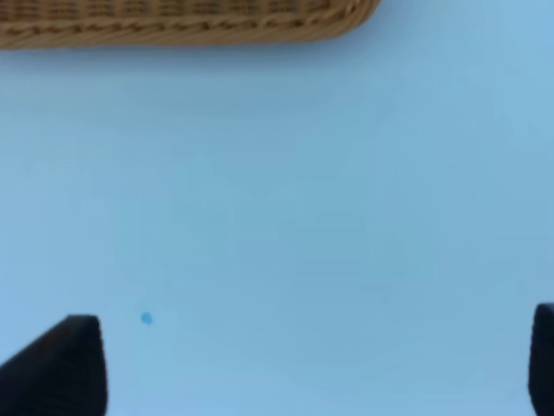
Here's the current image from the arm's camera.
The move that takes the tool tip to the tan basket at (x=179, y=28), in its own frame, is 7.1 centimeters to the left, 2.9 centimeters up and 25.3 centimeters forward.
